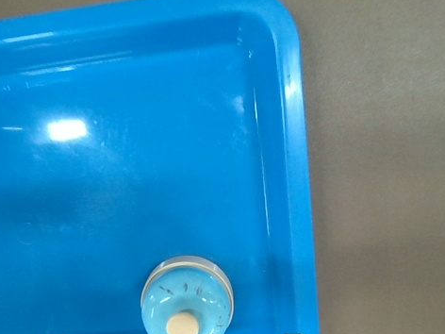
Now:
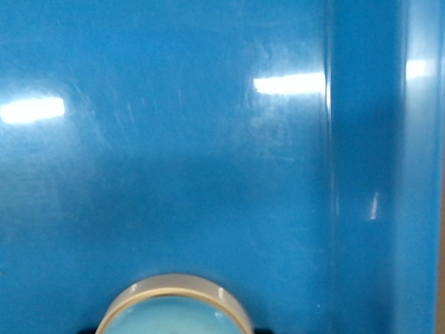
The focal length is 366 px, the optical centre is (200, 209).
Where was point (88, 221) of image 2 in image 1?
[134, 226]
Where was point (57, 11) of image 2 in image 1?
[113, 115]
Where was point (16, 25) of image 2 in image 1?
[92, 123]
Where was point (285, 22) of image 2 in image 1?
[236, 114]
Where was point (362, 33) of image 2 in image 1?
[273, 123]
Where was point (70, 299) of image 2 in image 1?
[125, 272]
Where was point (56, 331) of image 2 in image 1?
[118, 291]
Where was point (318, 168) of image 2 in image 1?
[260, 191]
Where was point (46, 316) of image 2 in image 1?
[112, 282]
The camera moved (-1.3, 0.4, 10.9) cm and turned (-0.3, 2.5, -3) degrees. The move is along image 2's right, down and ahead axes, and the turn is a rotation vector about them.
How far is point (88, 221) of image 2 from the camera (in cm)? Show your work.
Match in image 1: (134, 226)
Lens distortion: small
With the camera's turn undone = (134, 226) rotated by (0.3, -2.5, 3) degrees = (117, 220)
Disparity in x = 117 - 88 = 29 px
Pixels from centre = 117 - 200 = -83 px
Depth = (focal length · move right - pixels from centre · move ahead) / disparity = (366 · (-1.3) - (-83) · 10.9) / 29 = (-475.8 - (-904.7)) / 29 = 428.9 / 29 = 14.8 cm
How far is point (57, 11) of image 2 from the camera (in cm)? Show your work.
Match in image 1: (113, 115)
Lens distortion: small
With the camera's turn undone = (113, 115) rotated by (0.3, -2.5, 3) degrees = (101, 107)
Disparity in y = 107 - 11 = 96 px
Pixels from centre = 107 - 209 = -102 px
Depth = (focal length · move down - pixels from centre · move ahead) / disparity = (366 · 0.4 - (-102) · 10.9) / 96 = (146.4 - (-1111.8)) / 96 = 1258.2 / 96 = 13.1 cm
